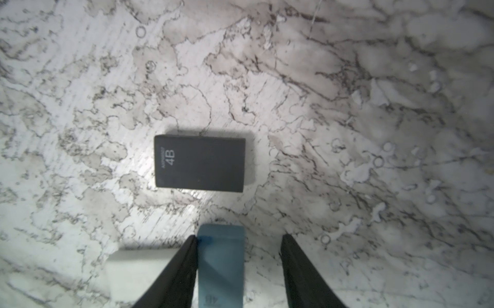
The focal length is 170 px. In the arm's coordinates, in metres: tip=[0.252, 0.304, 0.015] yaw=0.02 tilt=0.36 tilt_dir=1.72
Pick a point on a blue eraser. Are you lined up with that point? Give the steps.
Blue eraser: pixel (221, 261)
Spot straight below the gripper: (241, 247)
Error right in the picture ≈ -0.009 m
Error up in the picture ≈ -0.002 m
Picture right, in the arm's axes = (cos(yaw), sin(yaw)) = (cos(0.02), sin(0.02)) = (1.000, 0.020)
Picture up, in the arm's axes = (-sin(yaw), cos(yaw)) = (-0.020, 1.000)
Move = error right * picture right + error up * picture up = -0.009 * (1.000, 0.020) + (-0.002) * (-0.020, 1.000) = (-0.009, -0.002) m
Goal = tip + move = (0.252, 0.304) + (-0.009, -0.002) = (0.243, 0.302) m
Distance to move = sqrt((-0.009)^2 + (-0.002)^2) = 0.009 m
Lined up (within 0.02 m)? 0.009 < 0.02, so yes
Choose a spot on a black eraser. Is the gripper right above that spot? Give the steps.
Black eraser: pixel (200, 163)
Spot straight below the gripper: (241, 247)
Error right in the picture ≈ -0.021 m
Error up in the picture ≈ 0.044 m
Picture right, in the arm's axes = (cos(yaw), sin(yaw)) = (cos(0.02), sin(0.02)) = (1.000, 0.020)
Picture up, in the arm's axes = (-sin(yaw), cos(yaw)) = (-0.020, 1.000)
Move = error right * picture right + error up * picture up = -0.021 * (1.000, 0.020) + 0.044 * (-0.020, 1.000) = (-0.022, 0.044) m
Goal = tip + move = (0.252, 0.304) + (-0.022, 0.044) = (0.230, 0.348) m
Distance to move = sqrt((-0.022)^2 + 0.044^2) = 0.049 m
Lined up (within 0.02 m)? 0.049 >= 0.02, so no
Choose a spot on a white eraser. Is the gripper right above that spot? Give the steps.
White eraser: pixel (139, 269)
Spot straight below the gripper: (241, 247)
Error right in the picture ≈ -0.058 m
Error up in the picture ≈ -0.014 m
Picture right, in the arm's axes = (cos(yaw), sin(yaw)) = (cos(0.02), sin(0.02)) = (1.000, 0.020)
Picture up, in the arm's axes = (-sin(yaw), cos(yaw)) = (-0.020, 1.000)
Move = error right * picture right + error up * picture up = -0.058 * (1.000, 0.020) + (-0.014) * (-0.020, 1.000) = (-0.058, -0.015) m
Goal = tip + move = (0.252, 0.304) + (-0.058, -0.015) = (0.194, 0.289) m
Distance to move = sqrt((-0.058)^2 + (-0.015)^2) = 0.060 m
Lined up (within 0.02 m)? 0.060 >= 0.02, so no
